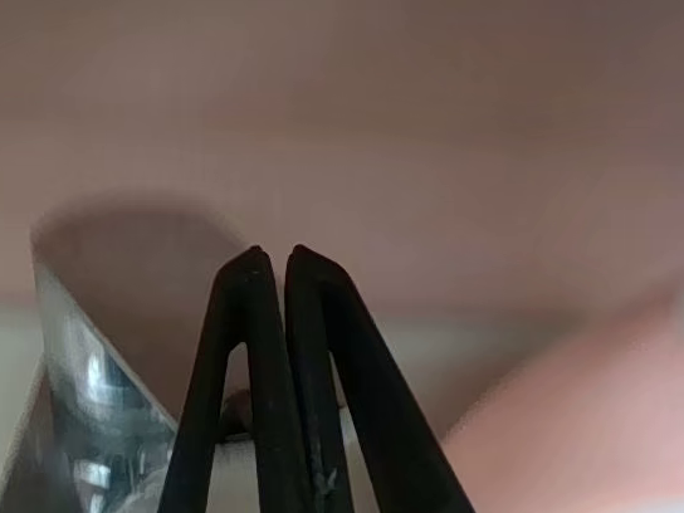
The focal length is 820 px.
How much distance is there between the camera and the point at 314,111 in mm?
255

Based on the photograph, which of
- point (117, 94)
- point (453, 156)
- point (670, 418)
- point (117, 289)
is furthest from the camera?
point (453, 156)

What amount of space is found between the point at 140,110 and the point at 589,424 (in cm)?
15.1

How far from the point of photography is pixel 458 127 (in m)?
0.267

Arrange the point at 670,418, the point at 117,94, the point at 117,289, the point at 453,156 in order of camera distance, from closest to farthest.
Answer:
the point at 117,289 → the point at 670,418 → the point at 117,94 → the point at 453,156

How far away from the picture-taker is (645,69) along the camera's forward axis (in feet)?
0.874

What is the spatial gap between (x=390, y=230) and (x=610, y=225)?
0.256ft

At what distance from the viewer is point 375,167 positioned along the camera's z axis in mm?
272

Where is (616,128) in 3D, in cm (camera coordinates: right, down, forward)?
(8.5, -4.0, 27.8)

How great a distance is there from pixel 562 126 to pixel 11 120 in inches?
6.74

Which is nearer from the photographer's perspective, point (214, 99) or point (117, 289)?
point (117, 289)

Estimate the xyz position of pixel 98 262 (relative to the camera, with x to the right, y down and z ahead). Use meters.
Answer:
(-0.051, 0.001, 0.164)

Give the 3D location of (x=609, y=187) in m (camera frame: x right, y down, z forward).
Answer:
(0.088, -0.022, 0.294)

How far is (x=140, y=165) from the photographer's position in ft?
0.836

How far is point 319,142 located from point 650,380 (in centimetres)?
12.3

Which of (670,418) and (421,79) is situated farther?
(421,79)

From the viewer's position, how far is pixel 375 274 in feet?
0.990

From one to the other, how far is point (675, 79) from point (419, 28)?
3.36 inches

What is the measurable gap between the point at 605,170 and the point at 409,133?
70 mm

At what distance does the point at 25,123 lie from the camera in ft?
0.782

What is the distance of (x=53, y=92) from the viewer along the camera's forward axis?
23.4 cm

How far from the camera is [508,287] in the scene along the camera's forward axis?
0.310m
